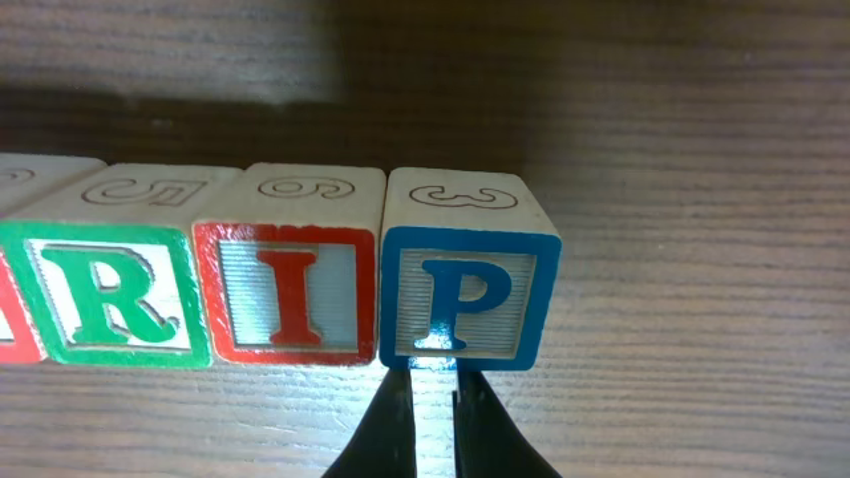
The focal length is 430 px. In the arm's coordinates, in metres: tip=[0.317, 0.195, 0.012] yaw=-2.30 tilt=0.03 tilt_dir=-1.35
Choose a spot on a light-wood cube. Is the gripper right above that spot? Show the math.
Light-wood cube: at (96, 243)
Going straight down, the gripper lands at: (419, 333)
Gap right in the picture ≈ -0.052 m
Gap up in the picture ≈ 0.040 m
Picture right, in the arm's axes = (cos(yaw), sin(yaw)) = (cos(-2.30), sin(-2.30)) = (-0.666, -0.746)
Picture up, in the arm's axes = (-sin(yaw), cos(yaw)) = (0.746, -0.666)
Move = gap right * picture right + gap up * picture up = -0.052 * (-0.666, -0.746) + 0.040 * (0.746, -0.666) = (0.064, 0.012) m
New position = tip + move = (0.317, 0.195) + (0.064, 0.012) = (0.381, 0.207) m
Distance to move = sqrt(0.064^2 + 0.012^2) = 0.065 m
Lined up (within 0.02 m)? 0.065 >= 0.02, so no
